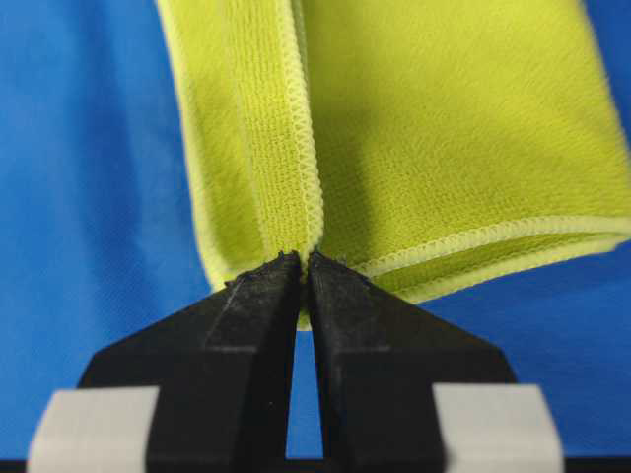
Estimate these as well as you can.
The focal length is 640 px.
Operator: What's the depth to the point at 18,369? Report lengths in m. Just the number.
Robot: 0.227
Operator: Depth estimate for the point at 574,448, please. Report lengths in m. Just the number.
Robot: 0.209
Operator: please estimate depth for the point at 362,311
Report lengths in m. Just the number.
Robot: 0.101
